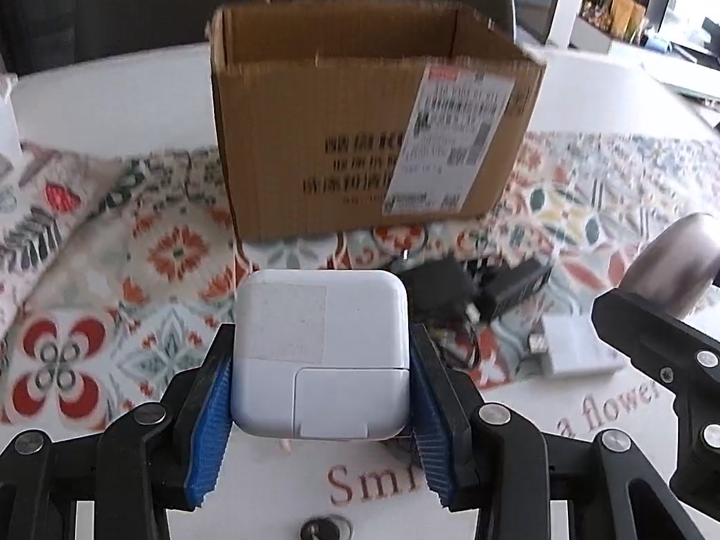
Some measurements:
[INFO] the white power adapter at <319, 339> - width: 4.2 cm
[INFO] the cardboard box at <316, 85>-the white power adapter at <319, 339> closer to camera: the white power adapter
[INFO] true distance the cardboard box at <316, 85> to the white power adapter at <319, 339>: 19.4 cm
